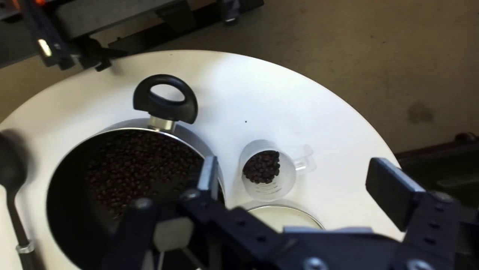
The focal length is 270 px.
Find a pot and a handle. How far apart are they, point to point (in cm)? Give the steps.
Pot: pixel (82, 224), depth ≈ 45.5 cm
Handle: pixel (173, 111), depth ≈ 35.6 cm
Offset in the image plane ≈ 25.0 cm
Depth offset = 45.5 - 35.6 = 9.9 cm
Distance = sqrt(offset in the image plane^2 + depth offset^2) = sqrt(25.0^2 + 9.9^2) = 26.9 cm
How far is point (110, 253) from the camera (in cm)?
8.5
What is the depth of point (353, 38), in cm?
130.0
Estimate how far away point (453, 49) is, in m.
1.346
